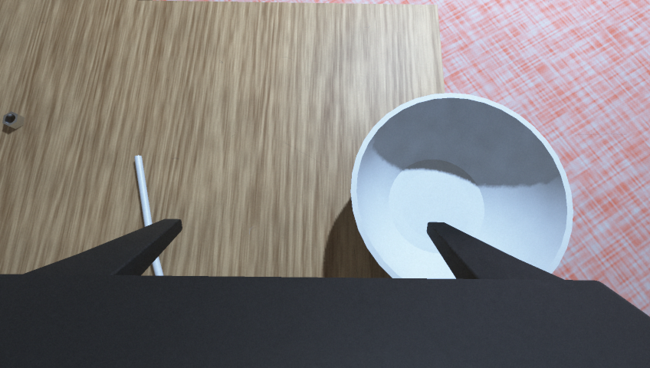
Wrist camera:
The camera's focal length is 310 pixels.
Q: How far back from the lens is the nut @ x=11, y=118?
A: 0.216 metres
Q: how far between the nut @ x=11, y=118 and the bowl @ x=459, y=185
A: 0.309 metres
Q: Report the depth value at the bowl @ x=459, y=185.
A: 0.202 metres
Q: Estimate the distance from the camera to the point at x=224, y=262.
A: 0.194 metres
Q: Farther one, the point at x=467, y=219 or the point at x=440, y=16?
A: the point at x=440, y=16
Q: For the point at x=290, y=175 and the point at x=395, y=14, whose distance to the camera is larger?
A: the point at x=395, y=14
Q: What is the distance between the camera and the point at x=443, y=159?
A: 0.205 metres
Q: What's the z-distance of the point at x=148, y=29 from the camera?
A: 0.236 metres
